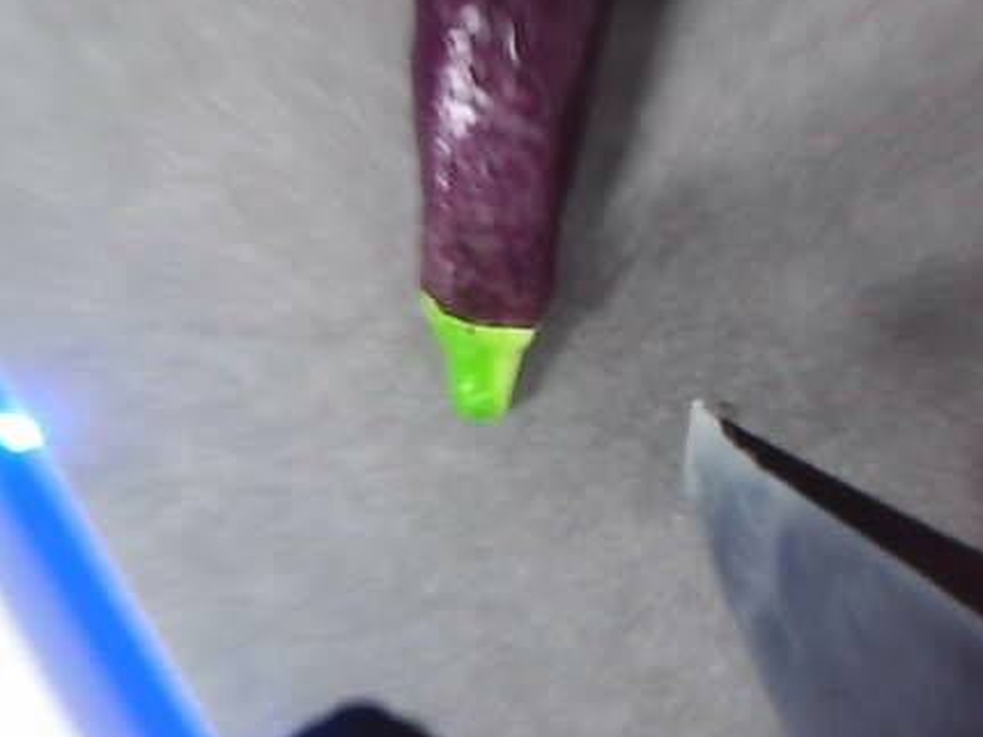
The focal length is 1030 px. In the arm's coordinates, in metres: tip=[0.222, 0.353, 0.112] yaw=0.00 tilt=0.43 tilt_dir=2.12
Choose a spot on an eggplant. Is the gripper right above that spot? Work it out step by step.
Eggplant: at (513, 40)
Where the gripper would land: (444, 356)
Offset right in the image ~ 0.016 m
Offset up in the image ~ 0.063 m
Image right, in the arm's axes = (cos(yaw), sin(yaw)) = (cos(0.00), sin(0.00)) = (1.000, 0.000)
Image up, in the arm's axes = (-sin(yaw), cos(yaw)) = (0.000, 1.000)
Move = offset right * image right + offset up * image up = 0.016 * (1.000, 0.000) + 0.063 * (0.000, 1.000) = (0.016, 0.063) m
Target = tip + move = (0.222, 0.353) + (0.016, 0.063) = (0.238, 0.416) m
Length of the move = sqrt(0.016**2 + 0.063**2) = 0.065 m
Lined up (within 0.02 m)? 0.065 >= 0.02, so no
